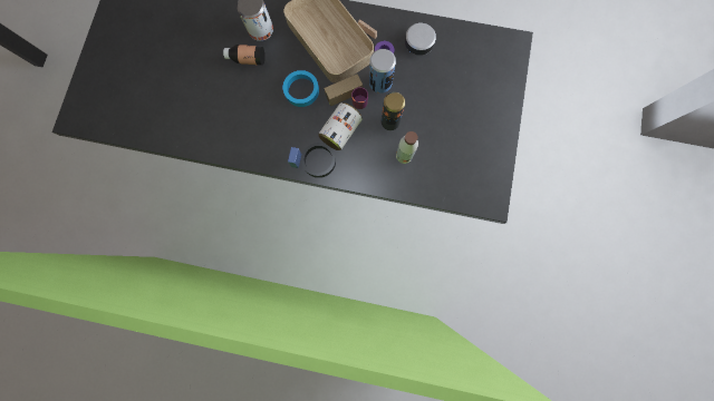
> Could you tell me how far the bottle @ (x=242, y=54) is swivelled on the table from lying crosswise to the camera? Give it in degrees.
5
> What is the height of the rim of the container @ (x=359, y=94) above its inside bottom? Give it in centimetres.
4
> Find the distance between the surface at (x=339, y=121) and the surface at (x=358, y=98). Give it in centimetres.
13
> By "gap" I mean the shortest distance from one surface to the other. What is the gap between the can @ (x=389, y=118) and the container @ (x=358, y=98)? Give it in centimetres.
6
